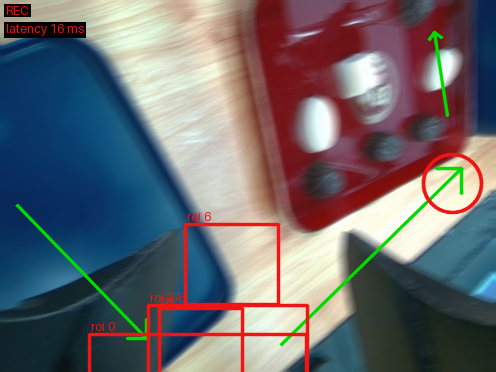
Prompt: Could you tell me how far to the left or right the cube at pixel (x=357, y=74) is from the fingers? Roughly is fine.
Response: 7 centimetres to the right

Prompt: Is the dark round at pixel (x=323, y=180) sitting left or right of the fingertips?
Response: right

